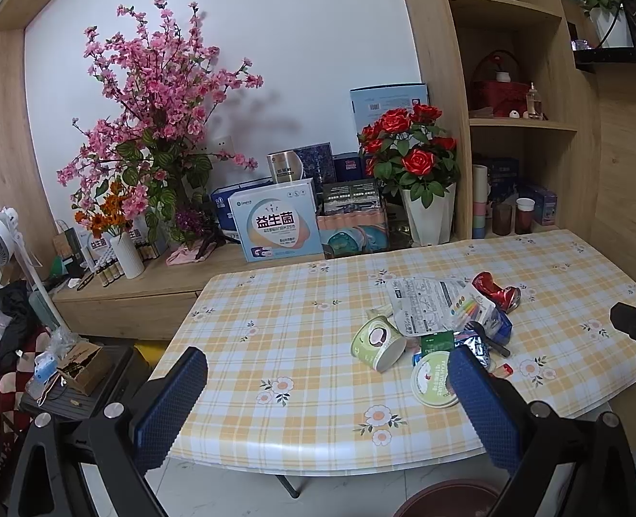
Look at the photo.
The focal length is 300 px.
Operator: Tell me the distance between the camera and the cup at x=379, y=343. A rough figure will do.
Robot: 431 mm
Operator: Please report the distance between the lens and point x=234, y=328. A rough figure will do.
Robot: 644 mm
Operator: How far back from the lens is point x=346, y=213? A rough figure will do.
Robot: 818 mm
Operator: I'd like to know which is nearer the camera: point x=171, y=217 or point x=444, y=81.
Robot: Point x=444, y=81
Operator: How far away does point x=131, y=299 sit from the point where this was shot? A rough figure will do.
Robot: 1012 mm
Operator: How far from the camera would you say point x=207, y=27 is? A rough figure will do.
Robot: 867 mm
Operator: How far apart, point to point, are point x=234, y=328 and the cup at x=379, y=343? A rough figure will do.
Robot: 356 mm
Operator: How far does point x=131, y=299 sit from point x=346, y=213? A rough figure will do.
Robot: 900 mm
